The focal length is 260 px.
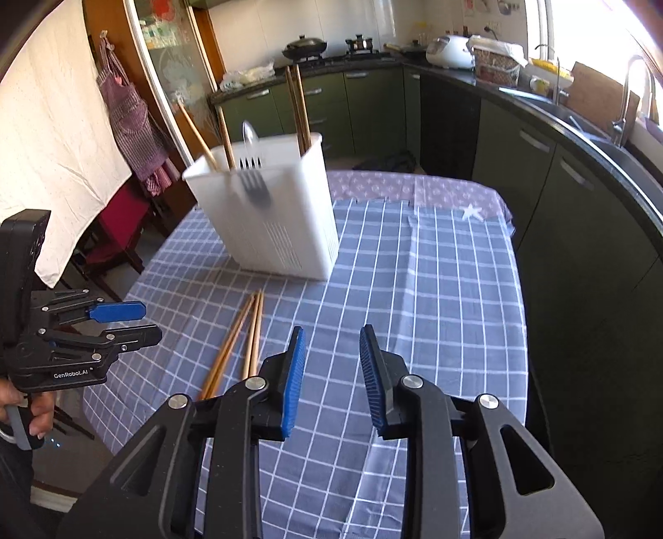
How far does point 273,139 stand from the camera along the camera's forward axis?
0.23 metres

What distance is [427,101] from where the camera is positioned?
1.09 meters

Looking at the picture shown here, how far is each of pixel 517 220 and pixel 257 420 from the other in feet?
3.12

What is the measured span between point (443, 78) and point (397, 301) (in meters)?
1.18

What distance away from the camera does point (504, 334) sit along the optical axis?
219mm

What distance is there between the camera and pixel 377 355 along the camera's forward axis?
0.10 meters

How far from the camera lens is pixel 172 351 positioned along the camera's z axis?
0.901ft

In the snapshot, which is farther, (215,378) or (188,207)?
(188,207)

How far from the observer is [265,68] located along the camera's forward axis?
4.409ft

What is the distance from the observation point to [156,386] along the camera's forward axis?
0.24 m

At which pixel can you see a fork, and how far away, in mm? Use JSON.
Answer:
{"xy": [255, 183], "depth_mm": 201}

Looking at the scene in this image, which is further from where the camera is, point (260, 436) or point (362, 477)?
point (362, 477)

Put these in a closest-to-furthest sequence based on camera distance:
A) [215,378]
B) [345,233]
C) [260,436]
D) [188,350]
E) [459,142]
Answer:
[260,436] → [215,378] → [188,350] → [345,233] → [459,142]

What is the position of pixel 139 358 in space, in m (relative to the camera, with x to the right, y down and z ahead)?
(-0.269, 0.120, 0.274)

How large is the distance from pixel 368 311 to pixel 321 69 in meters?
1.62

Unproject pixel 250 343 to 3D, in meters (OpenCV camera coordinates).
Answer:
(-0.085, 0.076, 0.262)

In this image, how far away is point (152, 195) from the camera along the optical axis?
1162 millimetres

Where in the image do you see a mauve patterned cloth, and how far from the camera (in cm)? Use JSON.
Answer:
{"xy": [414, 187], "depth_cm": 39.2}

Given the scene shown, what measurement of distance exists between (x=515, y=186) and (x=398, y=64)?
1.19m
